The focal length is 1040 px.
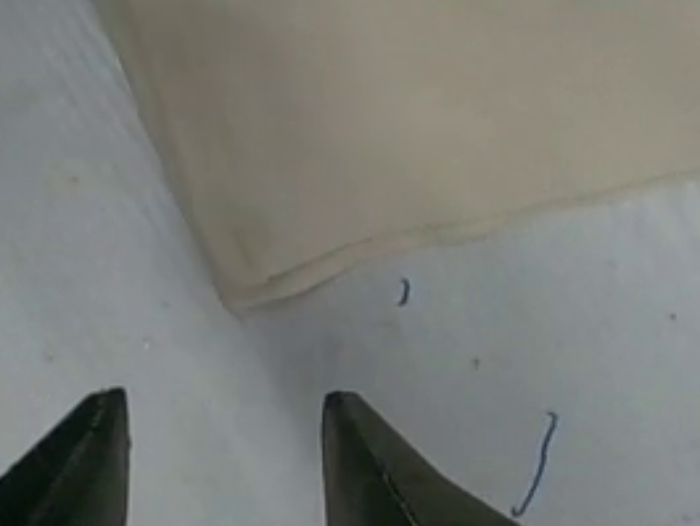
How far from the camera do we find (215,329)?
20.1 cm

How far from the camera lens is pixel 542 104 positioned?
184 mm

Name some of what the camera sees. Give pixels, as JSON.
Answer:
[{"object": "cream band", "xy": [556, 19]}]

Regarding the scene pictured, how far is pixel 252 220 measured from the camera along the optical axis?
0.192 m

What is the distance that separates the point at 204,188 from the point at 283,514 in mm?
71

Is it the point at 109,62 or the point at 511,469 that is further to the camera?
the point at 511,469

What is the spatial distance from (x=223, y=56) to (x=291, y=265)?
0.135ft

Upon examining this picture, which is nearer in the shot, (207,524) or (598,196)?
(598,196)

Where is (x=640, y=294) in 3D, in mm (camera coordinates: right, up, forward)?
(52, -6, 196)

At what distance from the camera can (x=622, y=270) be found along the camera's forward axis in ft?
0.639

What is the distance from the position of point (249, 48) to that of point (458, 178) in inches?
1.72

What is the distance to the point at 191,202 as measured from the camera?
19.2 cm

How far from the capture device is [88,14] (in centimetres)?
18.0

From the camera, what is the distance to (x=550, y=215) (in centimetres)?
19.1

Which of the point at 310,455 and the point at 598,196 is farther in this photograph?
the point at 310,455

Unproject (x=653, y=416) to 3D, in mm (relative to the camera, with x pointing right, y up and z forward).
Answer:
(57, -29, 205)

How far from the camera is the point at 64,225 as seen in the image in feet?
0.635

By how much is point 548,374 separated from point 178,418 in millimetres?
72
